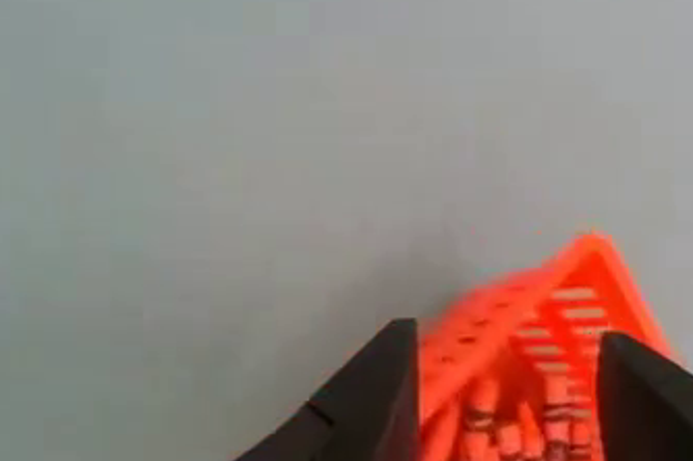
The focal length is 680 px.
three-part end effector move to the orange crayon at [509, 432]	right: 0.9 centimeters; down: 6.6 centimeters; forward: 7.4 centimeters
